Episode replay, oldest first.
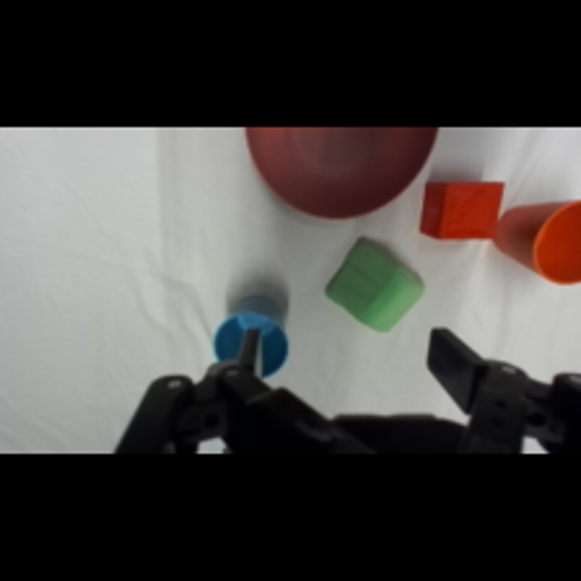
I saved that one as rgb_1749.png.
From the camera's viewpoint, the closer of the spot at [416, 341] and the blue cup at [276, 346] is the blue cup at [276, 346].
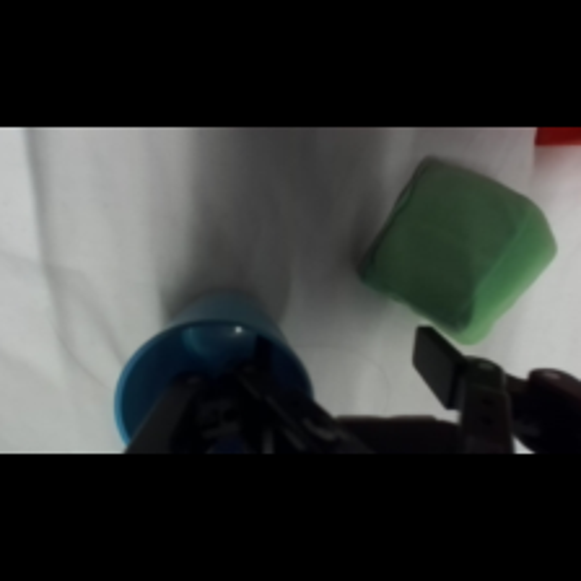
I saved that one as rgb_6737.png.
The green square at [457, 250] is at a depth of 6.7 inches.
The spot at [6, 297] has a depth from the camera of 7.4 inches.
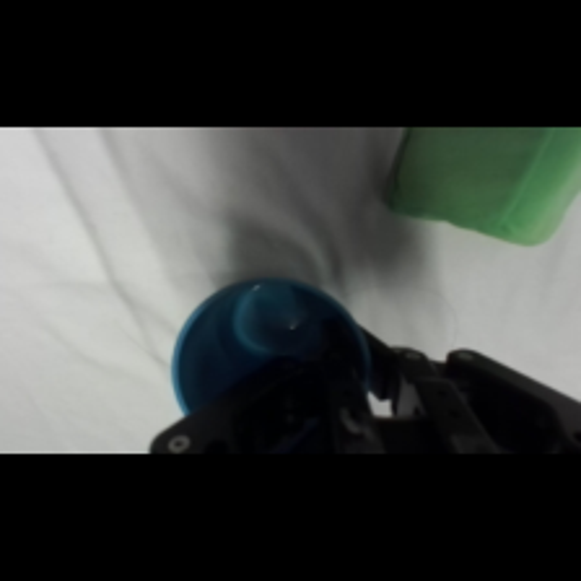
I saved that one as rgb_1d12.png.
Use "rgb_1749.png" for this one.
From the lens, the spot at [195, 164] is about 14.1 inches away.
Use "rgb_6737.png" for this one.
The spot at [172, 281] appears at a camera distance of 7.7 inches.
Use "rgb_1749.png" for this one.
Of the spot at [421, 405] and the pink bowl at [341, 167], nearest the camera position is the pink bowl at [341, 167].
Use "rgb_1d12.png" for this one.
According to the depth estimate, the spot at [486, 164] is 5.7 inches from the camera.
